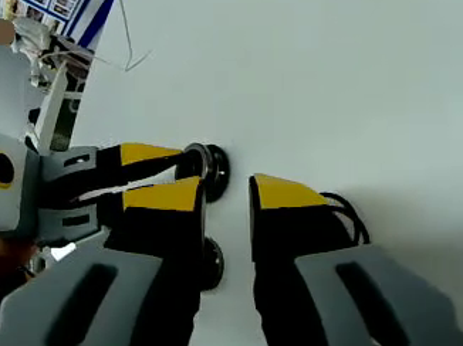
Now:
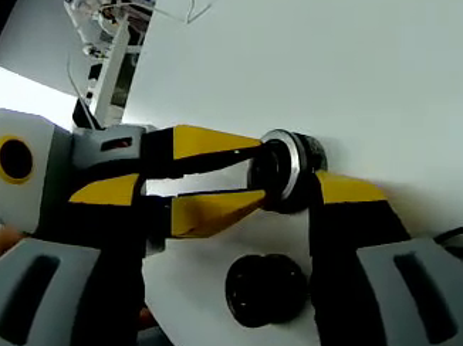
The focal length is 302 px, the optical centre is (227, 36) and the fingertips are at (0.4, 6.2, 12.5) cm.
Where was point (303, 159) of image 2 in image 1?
[210, 162]
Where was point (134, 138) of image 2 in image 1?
[91, 154]
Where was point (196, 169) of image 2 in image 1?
[137, 176]
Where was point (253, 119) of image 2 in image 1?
[180, 140]
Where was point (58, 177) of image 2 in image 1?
[32, 186]
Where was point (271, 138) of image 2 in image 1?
[191, 149]
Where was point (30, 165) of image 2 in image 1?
[12, 174]
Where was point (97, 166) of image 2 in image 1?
[62, 178]
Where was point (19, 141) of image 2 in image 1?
[4, 154]
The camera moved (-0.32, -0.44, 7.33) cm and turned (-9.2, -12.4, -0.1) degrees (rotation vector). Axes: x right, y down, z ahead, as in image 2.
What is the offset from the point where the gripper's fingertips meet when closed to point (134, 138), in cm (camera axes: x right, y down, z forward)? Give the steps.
In image 1: (91, 154)
Lens distortion: too large to triangulate
Estimated depth: about 16.6 cm
Right of the camera: about -5.5 cm
Down from the camera: about 6.0 cm
Offset = (right, down, depth) - fingertips = (-5.5, 6.0, 16.6) - (0.4, 6.2, 12.5) = (-5.9, -0.2, 4.1) cm
If I closed now, would that point be between the fingertips? no
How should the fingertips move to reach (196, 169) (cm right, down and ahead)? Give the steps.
In image 1: (137, 176)
Lens distortion: too large to triangulate
Estimated depth: about 15.1 cm
Right of the camera: about -1.7 cm
Down from the camera: about 7.2 cm
Offset = (right, down, depth) - fingertips = (-1.7, 7.2, 15.1) - (0.4, 6.2, 12.5) = (-2.1, 1.0, 2.6) cm
If I closed now, would that point be between the fingertips? no
